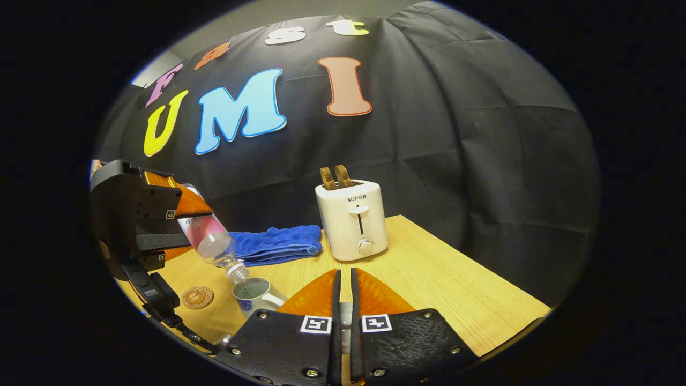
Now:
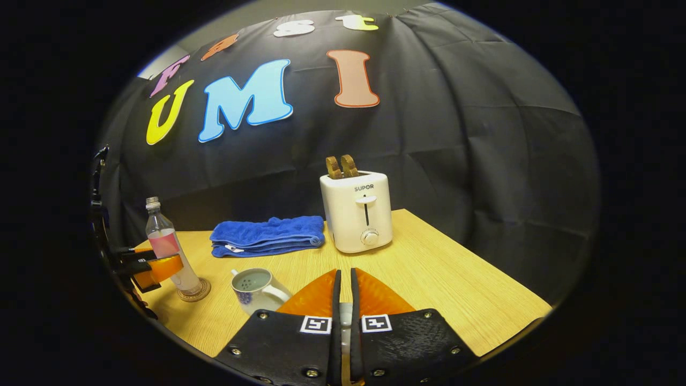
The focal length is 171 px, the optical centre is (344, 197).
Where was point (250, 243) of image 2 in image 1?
[250, 253]
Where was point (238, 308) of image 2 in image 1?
[239, 314]
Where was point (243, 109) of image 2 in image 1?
[237, 120]
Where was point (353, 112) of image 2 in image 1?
[346, 120]
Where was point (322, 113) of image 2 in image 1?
[315, 123]
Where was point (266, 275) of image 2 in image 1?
[265, 283]
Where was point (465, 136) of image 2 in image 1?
[459, 140]
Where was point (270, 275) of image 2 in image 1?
[269, 284]
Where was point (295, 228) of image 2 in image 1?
[293, 237]
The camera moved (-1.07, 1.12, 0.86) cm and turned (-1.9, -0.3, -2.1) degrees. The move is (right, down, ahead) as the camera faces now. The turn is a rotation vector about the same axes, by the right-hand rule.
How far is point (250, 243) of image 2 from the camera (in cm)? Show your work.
Match in image 1: (250, 253)
Lens distortion: too large to triangulate
Depth ≈ 34.7 cm
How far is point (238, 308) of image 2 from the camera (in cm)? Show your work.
Match in image 1: (239, 314)
Lens distortion: too large to triangulate
Depth ≈ 16.4 cm
